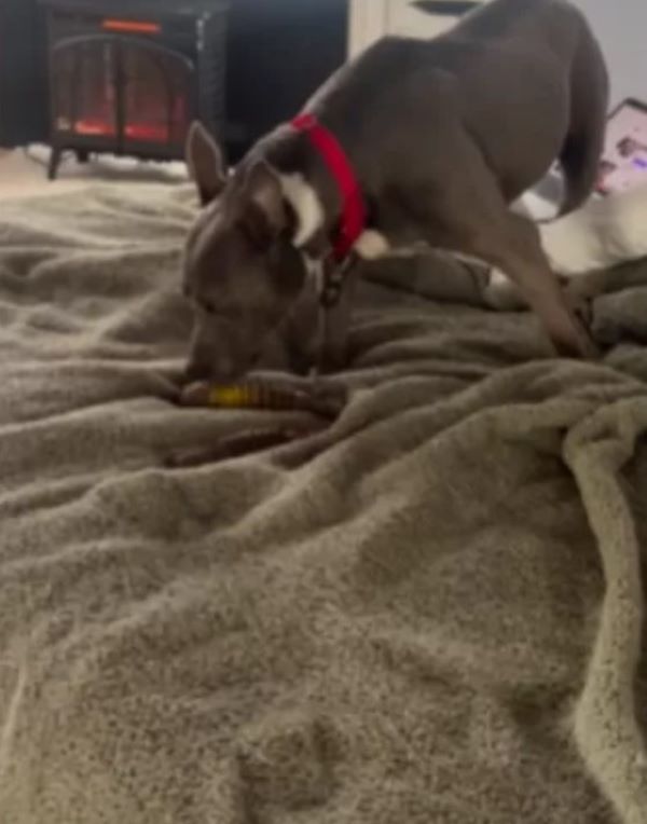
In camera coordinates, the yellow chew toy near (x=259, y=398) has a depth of 1.99 meters.
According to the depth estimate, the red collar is 2.05 meters from the camera.
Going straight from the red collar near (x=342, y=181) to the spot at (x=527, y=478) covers 0.40 meters.
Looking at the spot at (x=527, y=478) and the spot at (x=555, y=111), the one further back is the spot at (x=555, y=111).
